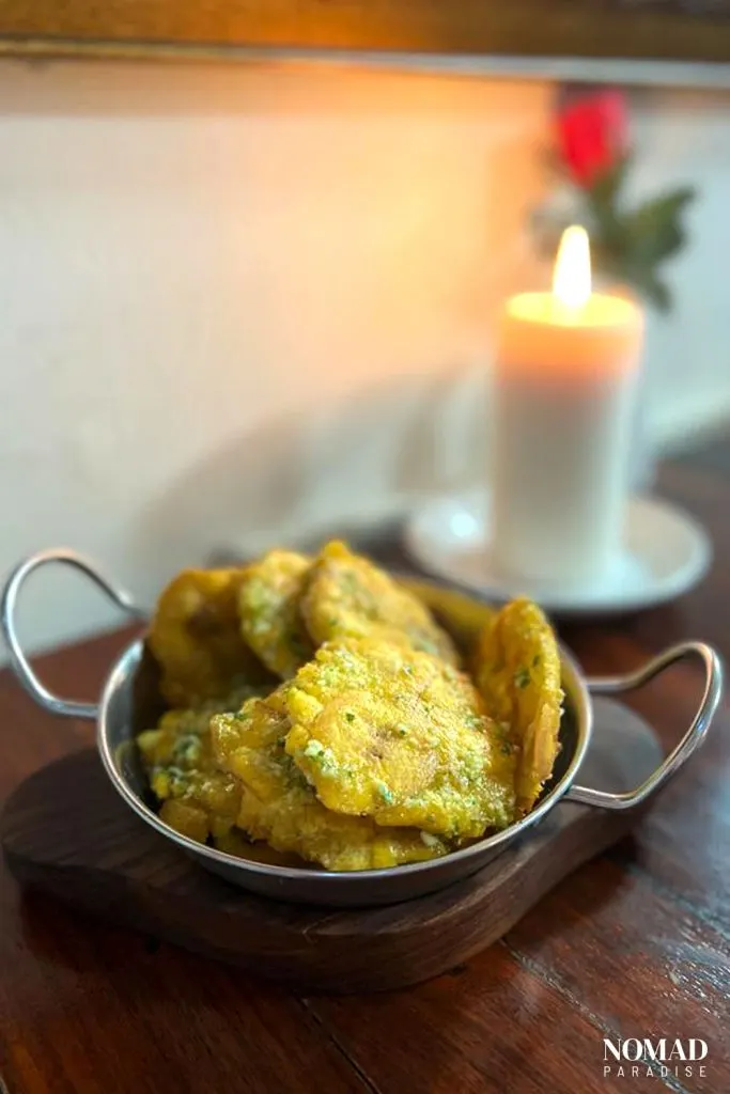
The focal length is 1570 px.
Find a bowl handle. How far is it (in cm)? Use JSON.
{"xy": [688, 736], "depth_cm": 50.5}
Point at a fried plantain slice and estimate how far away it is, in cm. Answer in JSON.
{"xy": [299, 803], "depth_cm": 48.0}
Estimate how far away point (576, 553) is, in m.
0.698
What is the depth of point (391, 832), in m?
0.484
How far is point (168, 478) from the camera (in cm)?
71.0
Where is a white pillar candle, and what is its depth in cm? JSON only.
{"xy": [561, 427], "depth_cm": 67.4}
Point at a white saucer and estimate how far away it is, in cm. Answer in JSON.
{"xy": [626, 589], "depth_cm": 69.6}
